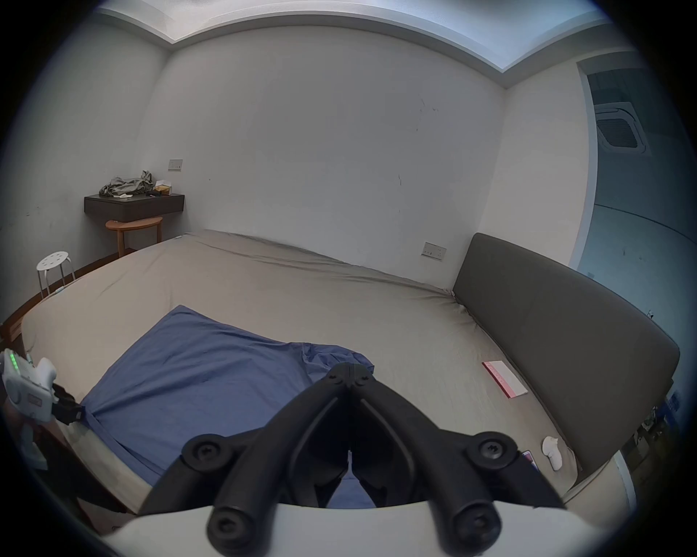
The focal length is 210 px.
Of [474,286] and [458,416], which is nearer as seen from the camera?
[458,416]

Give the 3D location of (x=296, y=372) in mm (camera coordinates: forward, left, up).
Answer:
(476, 131, -234)

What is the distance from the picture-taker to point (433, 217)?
131.6cm

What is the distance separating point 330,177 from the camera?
1.233 meters

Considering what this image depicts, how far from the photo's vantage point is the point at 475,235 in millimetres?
1280

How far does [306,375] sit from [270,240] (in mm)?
1147

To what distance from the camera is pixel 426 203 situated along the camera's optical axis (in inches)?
50.59

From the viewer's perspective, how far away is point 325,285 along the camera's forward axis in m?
1.006

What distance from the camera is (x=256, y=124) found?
1.079 meters

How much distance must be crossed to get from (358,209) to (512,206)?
102.0 cm

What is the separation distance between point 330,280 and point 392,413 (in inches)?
40.10

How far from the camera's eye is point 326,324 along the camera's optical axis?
71.5cm

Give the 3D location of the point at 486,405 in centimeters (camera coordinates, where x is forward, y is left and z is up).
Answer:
(48.3, -44.4, -40.5)

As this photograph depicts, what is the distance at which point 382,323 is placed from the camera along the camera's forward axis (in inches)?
32.25

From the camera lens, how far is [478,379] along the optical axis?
597 mm

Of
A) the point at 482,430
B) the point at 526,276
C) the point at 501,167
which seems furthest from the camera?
the point at 501,167

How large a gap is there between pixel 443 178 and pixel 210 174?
168.8 centimetres

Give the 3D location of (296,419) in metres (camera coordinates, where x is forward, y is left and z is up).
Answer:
(0.063, 0.019, -0.052)

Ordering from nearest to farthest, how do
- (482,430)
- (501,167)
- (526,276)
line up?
1. (482,430)
2. (526,276)
3. (501,167)

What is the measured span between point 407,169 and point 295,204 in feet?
2.576

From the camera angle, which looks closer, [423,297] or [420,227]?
[423,297]

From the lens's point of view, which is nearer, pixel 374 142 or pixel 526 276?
pixel 526 276

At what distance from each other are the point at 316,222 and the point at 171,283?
952 millimetres
